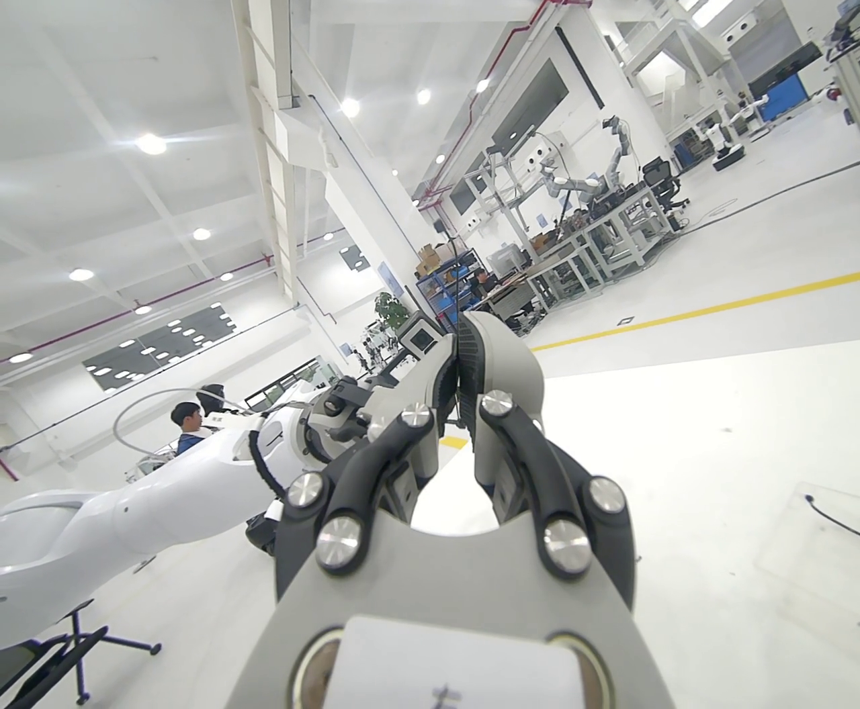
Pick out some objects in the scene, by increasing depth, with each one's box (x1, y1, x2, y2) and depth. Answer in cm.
- metal workbench: [580, 186, 673, 279]; 379.7 cm
- metal workbench: [527, 240, 605, 312]; 434.9 cm
- blue screen: [760, 75, 808, 121]; 528.7 cm

